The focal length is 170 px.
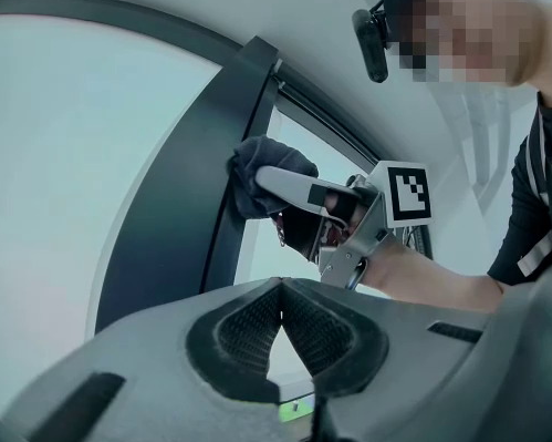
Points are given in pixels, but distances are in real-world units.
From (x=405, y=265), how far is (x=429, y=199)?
76mm

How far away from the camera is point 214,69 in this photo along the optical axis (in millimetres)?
330

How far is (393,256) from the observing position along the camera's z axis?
0.161 meters

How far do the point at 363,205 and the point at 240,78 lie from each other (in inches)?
10.81

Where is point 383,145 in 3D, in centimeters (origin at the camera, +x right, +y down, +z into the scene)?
(44.4, -29.8, 56.8)

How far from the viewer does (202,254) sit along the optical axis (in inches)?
5.74

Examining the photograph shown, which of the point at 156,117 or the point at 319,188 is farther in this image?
the point at 156,117

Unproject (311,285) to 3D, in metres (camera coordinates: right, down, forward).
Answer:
(0.022, 0.040, 0.101)

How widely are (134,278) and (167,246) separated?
3.7 cm

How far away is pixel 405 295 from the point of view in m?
0.166

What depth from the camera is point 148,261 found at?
0.116m

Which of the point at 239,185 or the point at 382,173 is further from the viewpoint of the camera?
the point at 239,185

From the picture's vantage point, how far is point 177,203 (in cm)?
13.9

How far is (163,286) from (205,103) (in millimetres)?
210

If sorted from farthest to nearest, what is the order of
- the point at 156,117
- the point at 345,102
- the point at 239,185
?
1. the point at 345,102
2. the point at 156,117
3. the point at 239,185

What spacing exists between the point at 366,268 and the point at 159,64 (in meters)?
0.606

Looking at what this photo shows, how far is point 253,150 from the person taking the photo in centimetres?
16.5

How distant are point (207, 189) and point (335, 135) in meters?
0.462

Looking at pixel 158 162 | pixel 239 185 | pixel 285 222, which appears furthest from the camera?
pixel 285 222

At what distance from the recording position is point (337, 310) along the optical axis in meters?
0.072

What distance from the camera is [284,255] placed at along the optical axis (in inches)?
15.88

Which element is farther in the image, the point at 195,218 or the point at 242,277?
the point at 242,277

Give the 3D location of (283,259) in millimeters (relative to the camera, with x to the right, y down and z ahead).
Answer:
(18, 94, 401)
